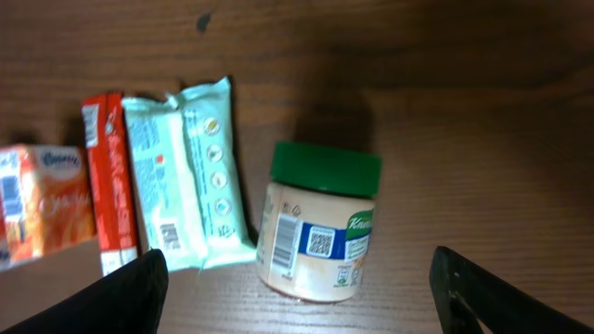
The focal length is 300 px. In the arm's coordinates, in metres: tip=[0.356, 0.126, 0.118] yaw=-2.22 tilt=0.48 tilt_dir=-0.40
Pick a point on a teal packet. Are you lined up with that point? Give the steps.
Teal packet: pixel (180, 134)
Where the gripper would land: (309, 237)
Gap right in the image ≈ -0.094 m
Gap up in the image ≈ 0.059 m
Image right, in the arm's axes = (cos(yaw), sin(yaw)) = (cos(-2.22), sin(-2.22)) = (-0.605, -0.797)
Image up, in the arm's axes = (-sin(yaw), cos(yaw)) = (0.797, -0.605)
Move = gap right × image right + gap up × image up = -0.094 × (-0.605, -0.797) + 0.059 × (0.797, -0.605) = (0.104, 0.039) m
Goal = tip + move = (0.356, 0.126) + (0.104, 0.039) = (0.460, 0.165) m
Distance to move = √(0.104² + 0.039²) = 0.111 m
Lined up (within 0.02 m)? 0.111 ≥ 0.02, so no
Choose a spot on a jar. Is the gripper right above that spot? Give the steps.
Jar: pixel (322, 186)
Where the gripper would land: (309, 237)
Gap right in the image ≈ 0.006 m
Gap up in the image ≈ 0.026 m
Image right, in the arm's axes = (cos(yaw), sin(yaw)) = (cos(-2.22), sin(-2.22)) = (-0.605, -0.797)
Image up, in the arm's axes = (-sin(yaw), cos(yaw)) = (0.797, -0.605)
Move = gap right × image right + gap up × image up = 0.006 × (-0.605, -0.797) + 0.026 × (0.797, -0.605) = (0.017, -0.021) m
Goal = tip + move = (0.356, 0.126) + (0.017, -0.021) = (0.373, 0.105) m
Distance to move = √(0.017² + (-0.021)²) = 0.027 m
Lined up (within 0.02 m)? 0.027 ≥ 0.02, so no
